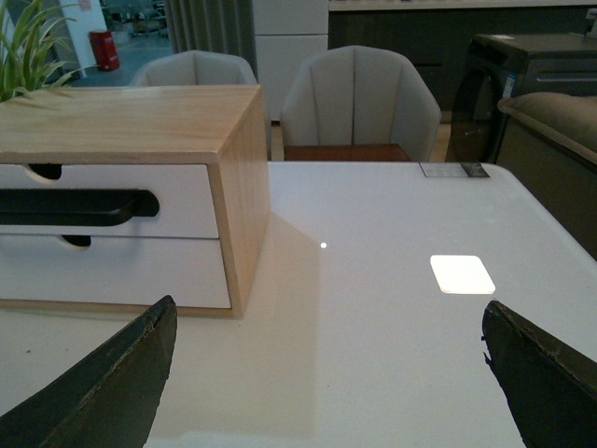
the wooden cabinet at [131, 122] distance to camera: 41 cm.
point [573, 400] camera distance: 7 cm.
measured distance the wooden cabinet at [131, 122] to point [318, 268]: 31 cm.
